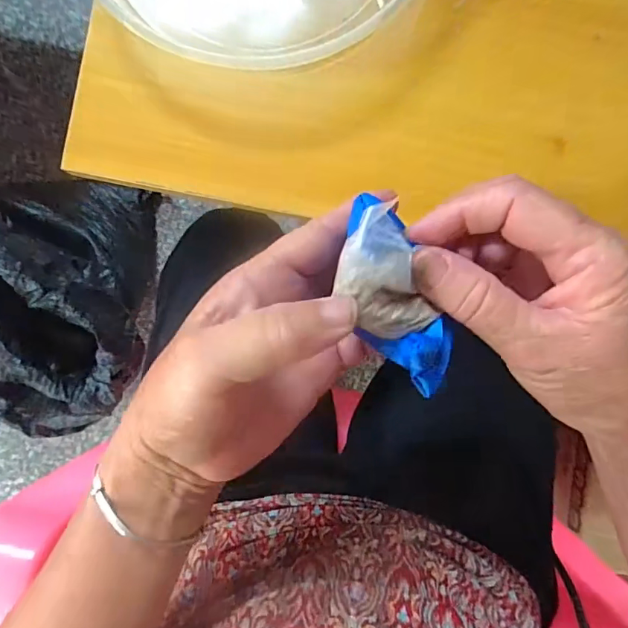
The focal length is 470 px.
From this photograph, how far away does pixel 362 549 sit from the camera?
1.024 feet

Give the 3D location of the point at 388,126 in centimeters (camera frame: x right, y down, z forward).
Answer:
(4.7, -11.9, 29.6)

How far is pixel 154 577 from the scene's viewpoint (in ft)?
0.71

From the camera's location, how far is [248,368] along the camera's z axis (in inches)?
6.28

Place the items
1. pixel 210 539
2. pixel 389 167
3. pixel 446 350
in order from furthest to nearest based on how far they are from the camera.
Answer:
pixel 210 539 > pixel 389 167 > pixel 446 350

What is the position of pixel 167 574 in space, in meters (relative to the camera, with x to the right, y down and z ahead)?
(-0.070, 0.125, 0.224)

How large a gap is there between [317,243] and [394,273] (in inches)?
1.52

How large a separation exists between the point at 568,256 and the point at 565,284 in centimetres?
1.1

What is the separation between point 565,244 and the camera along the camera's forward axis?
0.571ft

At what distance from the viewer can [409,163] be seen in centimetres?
29.9

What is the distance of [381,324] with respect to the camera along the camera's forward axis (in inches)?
7.11

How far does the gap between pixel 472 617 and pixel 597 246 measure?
0.820 feet

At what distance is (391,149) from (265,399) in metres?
0.18

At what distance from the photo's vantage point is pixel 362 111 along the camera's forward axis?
0.30m

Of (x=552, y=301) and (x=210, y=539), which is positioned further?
(x=210, y=539)

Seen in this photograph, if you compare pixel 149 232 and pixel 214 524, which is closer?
pixel 214 524

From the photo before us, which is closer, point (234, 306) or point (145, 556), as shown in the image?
point (234, 306)

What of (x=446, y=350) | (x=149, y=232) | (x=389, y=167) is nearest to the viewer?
(x=446, y=350)

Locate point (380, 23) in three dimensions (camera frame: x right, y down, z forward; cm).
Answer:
(4.1, -18.1, 29.1)

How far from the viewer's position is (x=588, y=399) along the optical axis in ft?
0.57

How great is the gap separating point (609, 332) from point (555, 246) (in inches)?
1.44

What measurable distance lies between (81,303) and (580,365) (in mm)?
525

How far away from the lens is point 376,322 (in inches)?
7.08
